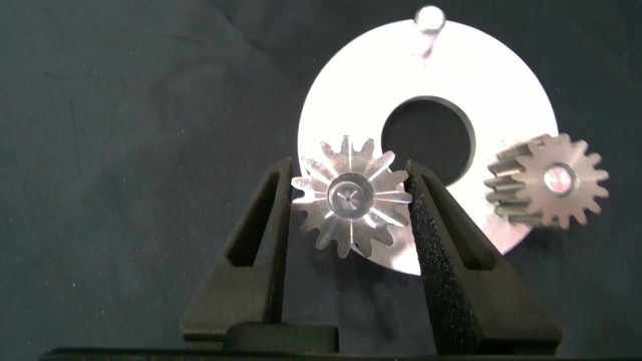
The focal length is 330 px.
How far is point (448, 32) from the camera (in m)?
0.170
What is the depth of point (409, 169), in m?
0.118
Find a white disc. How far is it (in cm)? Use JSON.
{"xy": [473, 76], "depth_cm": 16.9}
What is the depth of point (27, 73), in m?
0.184
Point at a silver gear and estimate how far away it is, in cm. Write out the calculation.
Position in the image: (351, 201)
Edges: (302, 197), (410, 197)
Size in pixels = 410 − 302 = 108 px
Physical size ≈ 3.7 cm
Distance from the camera = focal length × physical size / size in pixels = 330 × 3.7 / 108 = 11.3 cm
